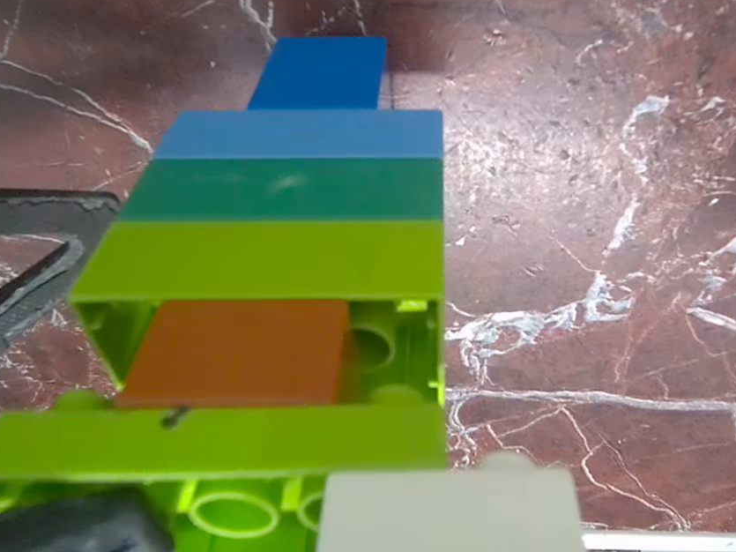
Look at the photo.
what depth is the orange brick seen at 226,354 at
93 mm

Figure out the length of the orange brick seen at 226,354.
33 mm

